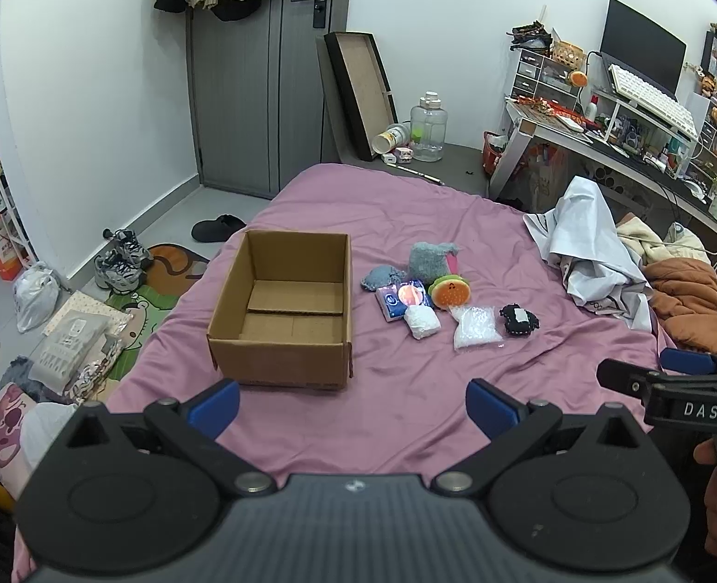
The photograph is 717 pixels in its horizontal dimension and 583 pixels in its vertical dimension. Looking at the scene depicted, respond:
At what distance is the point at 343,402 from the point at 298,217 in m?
0.398

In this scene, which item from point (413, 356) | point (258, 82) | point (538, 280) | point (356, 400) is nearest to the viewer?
point (356, 400)

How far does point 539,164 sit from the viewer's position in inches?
39.11

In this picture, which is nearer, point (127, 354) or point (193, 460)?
point (193, 460)

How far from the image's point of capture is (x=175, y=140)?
4.536ft

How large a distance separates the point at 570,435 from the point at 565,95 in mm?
1156

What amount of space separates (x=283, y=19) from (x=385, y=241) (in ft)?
3.627

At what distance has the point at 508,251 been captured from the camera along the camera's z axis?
0.647 metres

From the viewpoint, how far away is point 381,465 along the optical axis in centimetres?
34.6

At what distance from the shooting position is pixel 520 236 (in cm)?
68.1

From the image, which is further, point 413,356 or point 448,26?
point 448,26

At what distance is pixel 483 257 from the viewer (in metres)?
0.628

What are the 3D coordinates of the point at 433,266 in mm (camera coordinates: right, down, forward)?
(112, -38, 511)

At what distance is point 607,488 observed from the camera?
0.047 meters

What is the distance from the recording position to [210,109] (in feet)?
4.519

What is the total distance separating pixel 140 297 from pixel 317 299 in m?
0.906

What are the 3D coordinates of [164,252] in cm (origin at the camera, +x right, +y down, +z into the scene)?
(-79.3, -16.3, 124.9)

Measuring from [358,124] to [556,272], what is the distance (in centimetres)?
67.2

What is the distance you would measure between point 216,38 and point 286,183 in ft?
2.603

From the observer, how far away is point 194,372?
401mm

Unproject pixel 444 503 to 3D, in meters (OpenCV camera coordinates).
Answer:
(0.016, 0.038, 0.052)

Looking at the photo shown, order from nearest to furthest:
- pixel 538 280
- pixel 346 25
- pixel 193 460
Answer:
pixel 193 460 < pixel 538 280 < pixel 346 25

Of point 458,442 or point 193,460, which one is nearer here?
point 193,460
